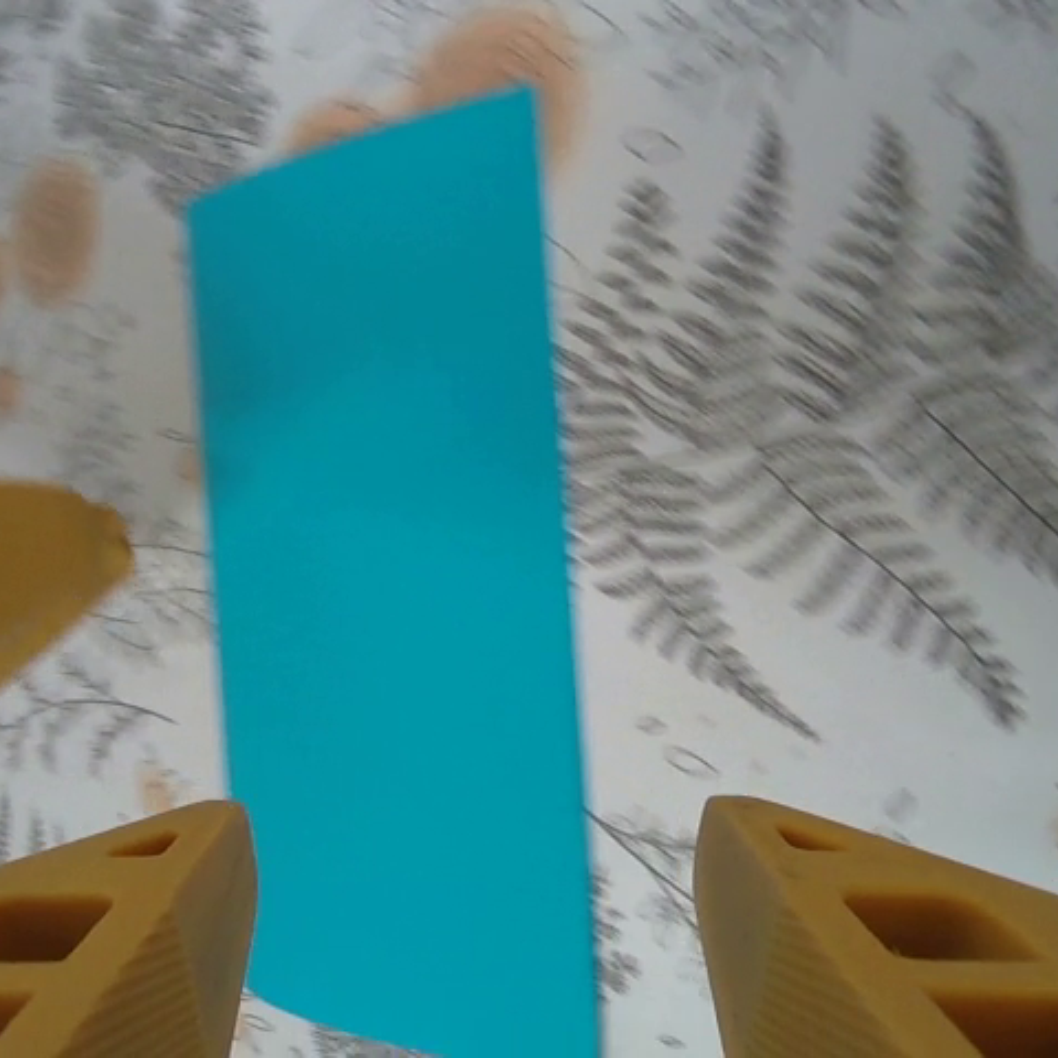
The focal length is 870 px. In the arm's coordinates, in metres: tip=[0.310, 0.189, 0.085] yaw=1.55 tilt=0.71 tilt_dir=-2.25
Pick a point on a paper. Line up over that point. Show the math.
Paper: at (393, 574)
Spot straight below the gripper: (705, 704)
Error right in the picture ~ -0.069 m
Error up in the picture ~ 0.020 m
Picture right, in the arm's axes = (cos(yaw), sin(yaw)) = (cos(1.55), sin(1.55)) = (0.021, 1.000)
Picture up, in the arm's axes = (-sin(yaw), cos(yaw)) = (-1.000, 0.021)
Move = error right * picture right + error up * picture up = -0.069 * (0.021, 1.000) + 0.020 * (-1.000, 0.021) = (-0.021, -0.069) m
Target = tip + move = (0.310, 0.189) + (-0.021, -0.069) = (0.289, 0.120) m
Length of the move = sqrt((-0.021)**2 + (-0.069)**2) = 0.072 m
Lined up before the move (within 0.02 m)? 0.072 >= 0.02, so no
